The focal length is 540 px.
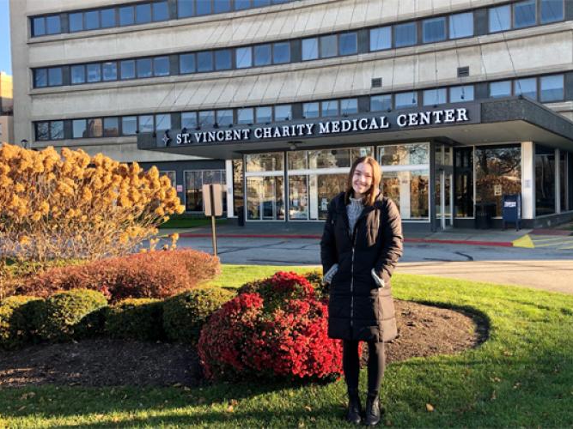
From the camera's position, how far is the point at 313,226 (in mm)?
24266

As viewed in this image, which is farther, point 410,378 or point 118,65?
point 118,65

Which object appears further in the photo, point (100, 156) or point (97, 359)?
point (100, 156)

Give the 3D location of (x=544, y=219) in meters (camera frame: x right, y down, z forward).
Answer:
(11.20, 0.21, 23.51)

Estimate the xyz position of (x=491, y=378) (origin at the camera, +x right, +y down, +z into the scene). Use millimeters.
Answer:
(1856, 1487, 4886)

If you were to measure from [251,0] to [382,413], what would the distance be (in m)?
33.7

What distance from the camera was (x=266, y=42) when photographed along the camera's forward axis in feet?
110

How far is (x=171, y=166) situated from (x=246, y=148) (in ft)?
49.4

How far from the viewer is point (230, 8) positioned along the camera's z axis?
114 feet

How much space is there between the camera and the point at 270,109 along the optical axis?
34053 millimetres

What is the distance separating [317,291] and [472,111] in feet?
40.3

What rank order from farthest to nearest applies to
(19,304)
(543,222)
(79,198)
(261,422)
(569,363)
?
(543,222)
(79,198)
(19,304)
(569,363)
(261,422)

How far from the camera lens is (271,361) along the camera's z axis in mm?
4749

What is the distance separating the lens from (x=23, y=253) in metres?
8.95

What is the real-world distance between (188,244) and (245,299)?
48.7 ft

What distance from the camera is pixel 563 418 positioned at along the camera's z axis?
415 cm

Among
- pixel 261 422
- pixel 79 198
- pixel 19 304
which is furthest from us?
pixel 79 198

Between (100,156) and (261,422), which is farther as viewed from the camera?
(100,156)

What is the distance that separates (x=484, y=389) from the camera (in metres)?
4.69

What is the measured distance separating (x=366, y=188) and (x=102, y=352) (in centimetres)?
371

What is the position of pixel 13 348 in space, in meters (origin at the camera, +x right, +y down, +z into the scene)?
(-3.28, 1.61, 6.42)

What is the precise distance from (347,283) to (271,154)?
70.4 feet

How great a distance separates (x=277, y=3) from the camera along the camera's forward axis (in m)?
33.3
